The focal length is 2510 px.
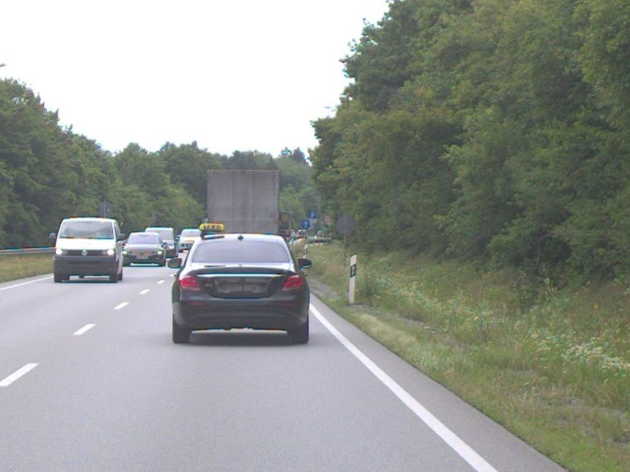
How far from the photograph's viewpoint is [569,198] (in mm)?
48098

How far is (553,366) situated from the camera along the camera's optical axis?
2878 cm

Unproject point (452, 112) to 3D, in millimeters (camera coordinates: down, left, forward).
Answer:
(-3372, -3748, 69042)

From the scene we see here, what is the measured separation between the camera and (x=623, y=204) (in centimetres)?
4223

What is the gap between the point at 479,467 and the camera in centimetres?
1636

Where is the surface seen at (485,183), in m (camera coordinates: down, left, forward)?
(-1.42, -4.64, 68.81)

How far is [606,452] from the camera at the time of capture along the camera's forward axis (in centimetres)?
1687

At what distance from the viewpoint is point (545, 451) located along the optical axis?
17369 millimetres

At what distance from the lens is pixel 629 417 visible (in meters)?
19.9

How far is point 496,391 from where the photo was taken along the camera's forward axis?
77.7 ft

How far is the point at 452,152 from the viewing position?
69.0 meters
